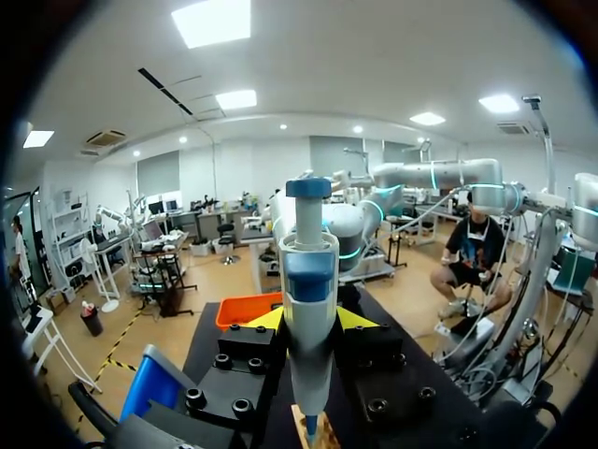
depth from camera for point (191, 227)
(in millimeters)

4736

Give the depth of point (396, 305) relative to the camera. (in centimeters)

181.9

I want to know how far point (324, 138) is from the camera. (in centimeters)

524.1

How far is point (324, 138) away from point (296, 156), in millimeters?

1005

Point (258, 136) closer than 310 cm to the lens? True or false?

false

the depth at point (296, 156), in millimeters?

5153

